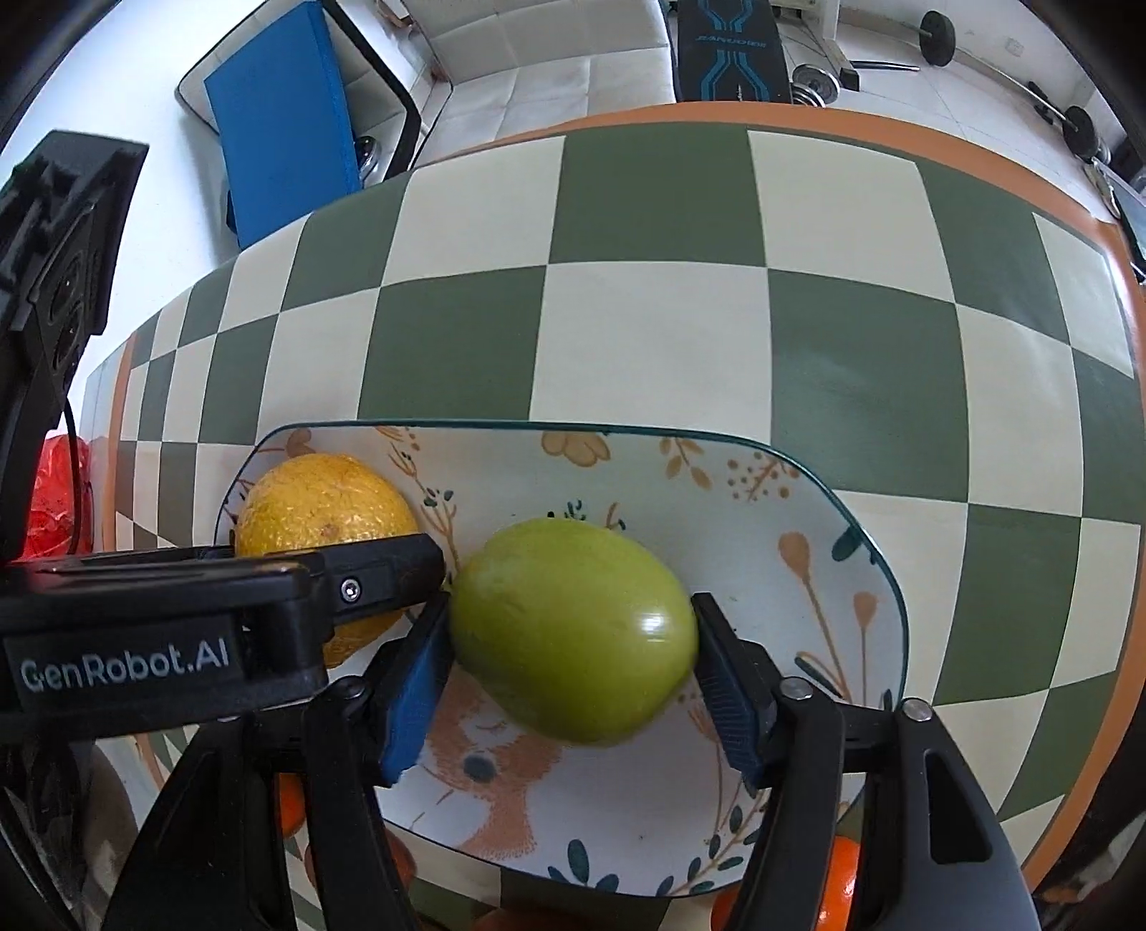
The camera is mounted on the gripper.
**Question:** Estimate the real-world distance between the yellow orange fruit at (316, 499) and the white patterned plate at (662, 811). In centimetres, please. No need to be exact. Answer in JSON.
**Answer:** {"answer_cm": 15}

